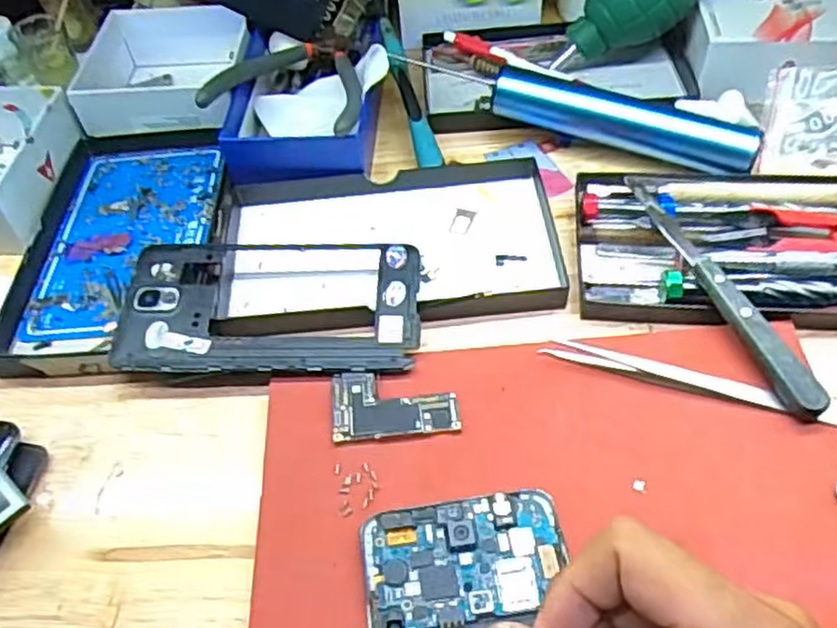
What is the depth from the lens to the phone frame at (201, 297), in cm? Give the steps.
Edge pixels: (120, 309), (417, 307)
True size across the line of sight ≈ 14.7 cm
Apparent size = √((417 − 120)² + (309 − 307)²) = 297 px
Focal length ≈ 720 px
Depth = focal length × true size / apparent size = 720 × 14.7 / 297 = 35.6 cm
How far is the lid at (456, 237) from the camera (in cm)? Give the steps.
Edge pixels: (236, 264), (558, 232)
True size across the line of sight ≈ 17.6 cm
Apparent size = √((558 − 236)² + (264 − 232)²) = 324 px
Depth = focal length × true size / apparent size = 720 × 17.6 / 324 = 39.1 cm
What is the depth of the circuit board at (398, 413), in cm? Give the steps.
Edge pixels: (332, 409), (456, 398)
True size across the line of sight ≈ 5.7 cm
Apparent size = √((456 − 332)² + (409 − 398)²) = 124 px
Depth = focal length × true size / apparent size = 720 × 5.7 / 124 = 33.1 cm
